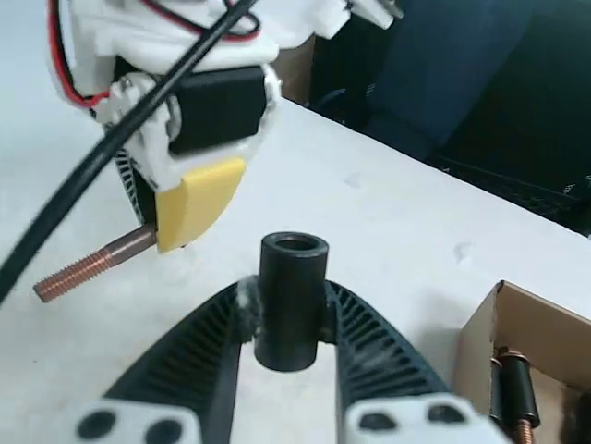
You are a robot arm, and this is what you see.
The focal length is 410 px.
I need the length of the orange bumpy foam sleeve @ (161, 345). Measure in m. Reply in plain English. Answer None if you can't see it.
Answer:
None
